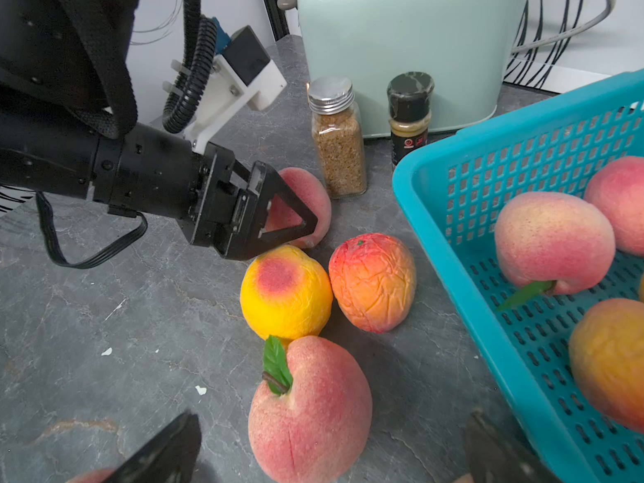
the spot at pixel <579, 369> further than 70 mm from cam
Yes
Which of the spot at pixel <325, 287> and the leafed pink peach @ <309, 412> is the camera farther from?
spot at pixel <325, 287>
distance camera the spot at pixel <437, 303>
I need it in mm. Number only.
241
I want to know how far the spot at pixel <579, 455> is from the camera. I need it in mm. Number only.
97
